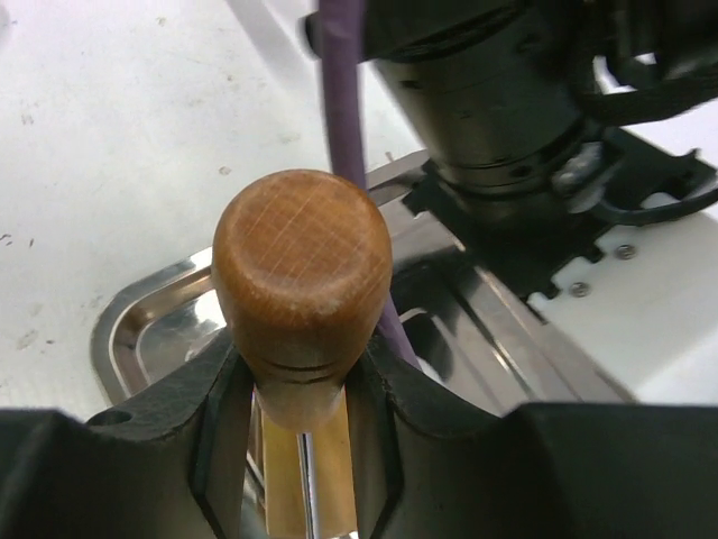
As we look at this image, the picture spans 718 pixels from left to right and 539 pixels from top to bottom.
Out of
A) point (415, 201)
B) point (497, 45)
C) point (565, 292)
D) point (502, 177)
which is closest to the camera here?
point (497, 45)

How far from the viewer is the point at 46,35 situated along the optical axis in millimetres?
312

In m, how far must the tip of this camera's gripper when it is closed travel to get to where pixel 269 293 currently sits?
0.083

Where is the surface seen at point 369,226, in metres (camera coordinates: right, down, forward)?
(0.001, -0.006, 0.072)

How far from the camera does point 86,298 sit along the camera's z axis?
9.78 inches

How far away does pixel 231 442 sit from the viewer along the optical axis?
0.351ft

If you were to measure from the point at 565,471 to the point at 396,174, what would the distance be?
11.63 inches

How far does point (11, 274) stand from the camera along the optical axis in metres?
0.244

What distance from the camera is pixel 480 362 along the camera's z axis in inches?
11.24

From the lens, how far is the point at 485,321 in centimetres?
29.7

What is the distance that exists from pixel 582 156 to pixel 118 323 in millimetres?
223

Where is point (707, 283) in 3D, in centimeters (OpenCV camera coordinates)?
(11.0, 0.4, 16.5)

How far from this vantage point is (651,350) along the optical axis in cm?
16.3

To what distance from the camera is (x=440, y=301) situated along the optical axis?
0.970 feet

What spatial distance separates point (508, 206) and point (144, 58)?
276 mm

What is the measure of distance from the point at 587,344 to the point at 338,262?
0.443ft

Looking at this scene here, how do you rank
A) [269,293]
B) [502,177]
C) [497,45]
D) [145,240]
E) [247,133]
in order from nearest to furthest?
[269,293]
[497,45]
[502,177]
[145,240]
[247,133]

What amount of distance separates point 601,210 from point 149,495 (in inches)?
6.72

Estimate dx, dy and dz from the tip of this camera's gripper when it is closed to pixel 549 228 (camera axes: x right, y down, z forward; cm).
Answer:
(8.7, -3.3, 3.7)

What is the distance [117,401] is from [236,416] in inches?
5.87

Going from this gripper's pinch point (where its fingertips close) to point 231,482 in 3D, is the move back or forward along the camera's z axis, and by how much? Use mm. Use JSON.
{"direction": "back", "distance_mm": 42}

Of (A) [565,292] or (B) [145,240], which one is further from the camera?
(B) [145,240]

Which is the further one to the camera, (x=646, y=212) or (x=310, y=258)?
(x=646, y=212)

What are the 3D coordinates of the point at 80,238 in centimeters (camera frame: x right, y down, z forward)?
(-15.8, -1.8, 26.0)

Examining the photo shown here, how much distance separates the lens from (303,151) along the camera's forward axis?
0.318m

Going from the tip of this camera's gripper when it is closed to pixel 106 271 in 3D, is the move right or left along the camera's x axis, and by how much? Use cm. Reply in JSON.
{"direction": "left", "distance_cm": 12.2}

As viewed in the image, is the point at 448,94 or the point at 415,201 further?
the point at 415,201
